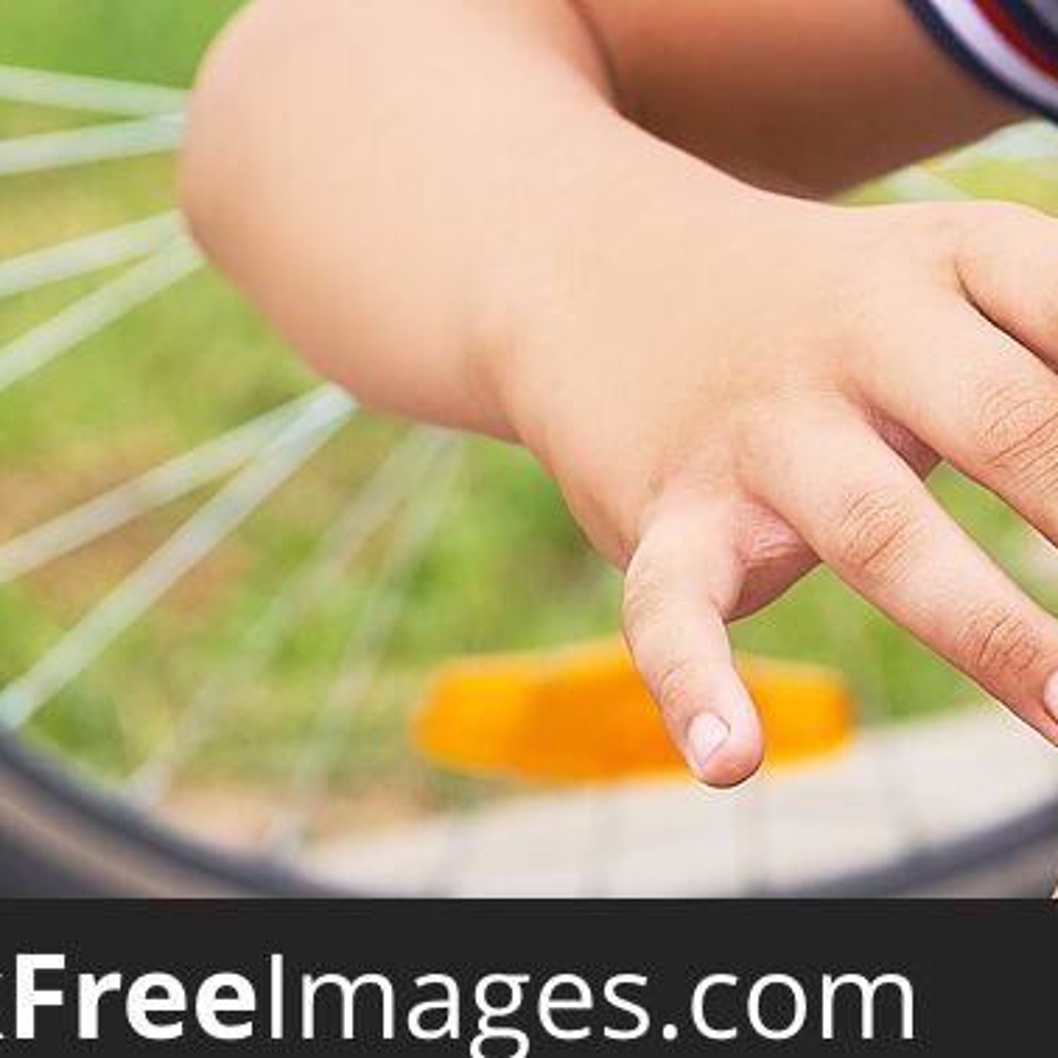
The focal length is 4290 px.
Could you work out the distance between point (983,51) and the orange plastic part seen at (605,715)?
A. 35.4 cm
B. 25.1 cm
A
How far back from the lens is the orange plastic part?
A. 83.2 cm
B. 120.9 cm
A
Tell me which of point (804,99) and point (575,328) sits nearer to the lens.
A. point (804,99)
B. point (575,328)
B
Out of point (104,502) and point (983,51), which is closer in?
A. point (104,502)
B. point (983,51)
B
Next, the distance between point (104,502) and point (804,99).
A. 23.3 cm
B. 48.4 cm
B
